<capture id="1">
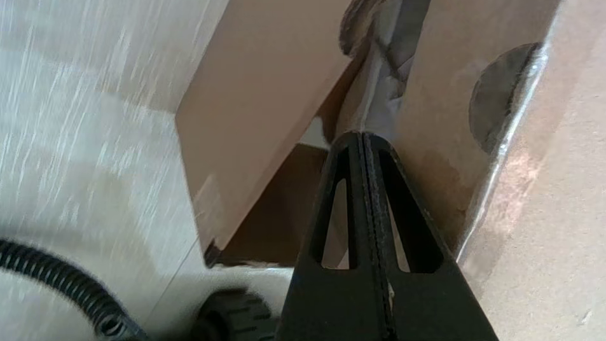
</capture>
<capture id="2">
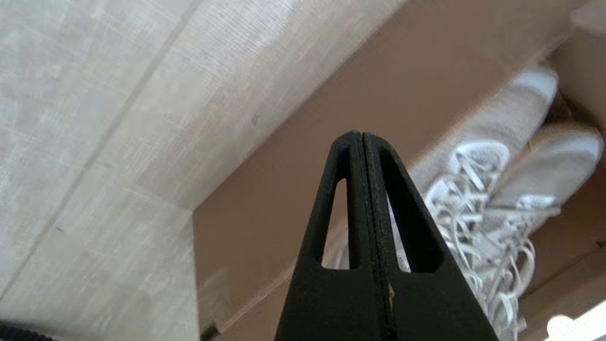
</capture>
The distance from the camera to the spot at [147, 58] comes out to 279 millimeters.
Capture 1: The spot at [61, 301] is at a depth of 424 millimeters.
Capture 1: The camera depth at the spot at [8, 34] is 234 millimeters.
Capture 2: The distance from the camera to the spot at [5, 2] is 239 millimeters.
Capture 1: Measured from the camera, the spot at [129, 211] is 371 millimeters away.
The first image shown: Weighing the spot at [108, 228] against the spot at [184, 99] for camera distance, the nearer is the spot at [184, 99].
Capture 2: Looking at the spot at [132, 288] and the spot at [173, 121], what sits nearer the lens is the spot at [173, 121].
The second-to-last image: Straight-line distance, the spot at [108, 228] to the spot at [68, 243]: 35 millimeters.
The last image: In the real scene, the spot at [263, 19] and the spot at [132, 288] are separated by 281 millimeters, point to point.
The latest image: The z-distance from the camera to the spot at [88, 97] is 284 millimeters.
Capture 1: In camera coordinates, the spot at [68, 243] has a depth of 370 millimeters.
